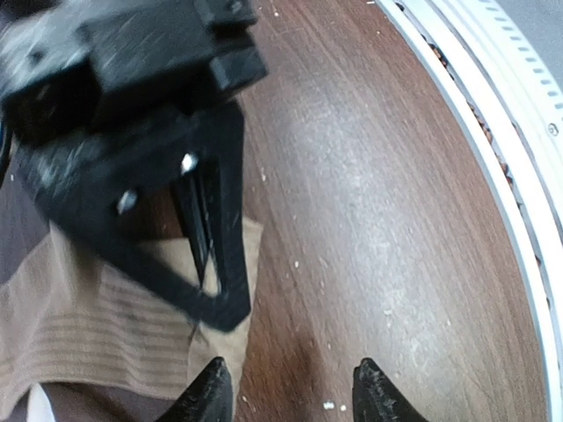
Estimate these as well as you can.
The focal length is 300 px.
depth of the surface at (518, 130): 6 in.
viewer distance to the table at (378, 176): 5 in.
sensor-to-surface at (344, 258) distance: 5 in.
